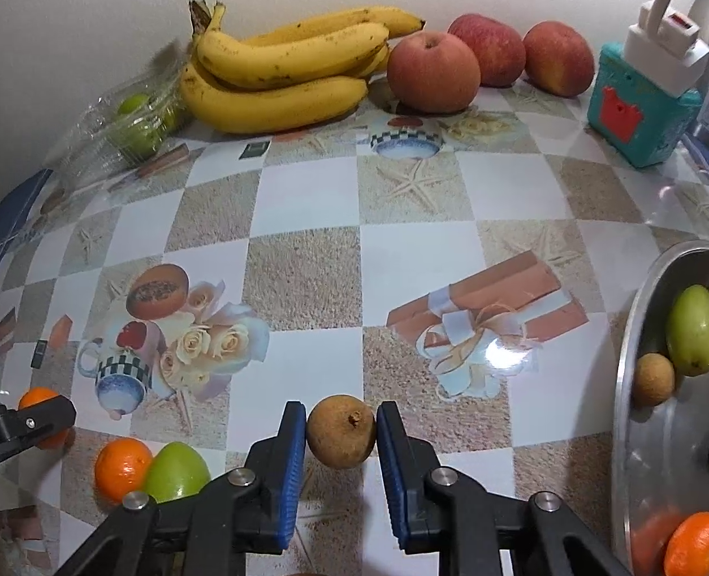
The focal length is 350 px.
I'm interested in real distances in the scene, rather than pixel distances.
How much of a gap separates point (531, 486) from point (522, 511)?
7.0cm

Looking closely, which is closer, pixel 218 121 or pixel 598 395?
pixel 598 395

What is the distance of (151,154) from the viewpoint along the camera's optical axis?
0.280 metres

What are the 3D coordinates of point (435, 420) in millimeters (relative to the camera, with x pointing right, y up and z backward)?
(36, -56, -139)

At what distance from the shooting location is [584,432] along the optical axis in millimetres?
124

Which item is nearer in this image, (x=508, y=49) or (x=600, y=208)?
(x=600, y=208)

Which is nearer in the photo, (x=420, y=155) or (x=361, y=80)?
(x=420, y=155)

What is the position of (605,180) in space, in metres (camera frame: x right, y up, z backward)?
(0.181, 0.083, -0.194)

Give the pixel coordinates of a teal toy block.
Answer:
(642, 104)

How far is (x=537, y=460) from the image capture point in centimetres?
12.3

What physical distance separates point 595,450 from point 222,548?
15.7cm

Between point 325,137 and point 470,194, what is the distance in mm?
115

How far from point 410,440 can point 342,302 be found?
0.295ft

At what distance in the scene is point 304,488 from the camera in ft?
0.431

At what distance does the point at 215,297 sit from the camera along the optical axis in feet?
0.607

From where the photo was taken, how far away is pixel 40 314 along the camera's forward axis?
0.207 metres

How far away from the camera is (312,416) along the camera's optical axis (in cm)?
11.3

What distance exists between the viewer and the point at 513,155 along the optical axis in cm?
21.1
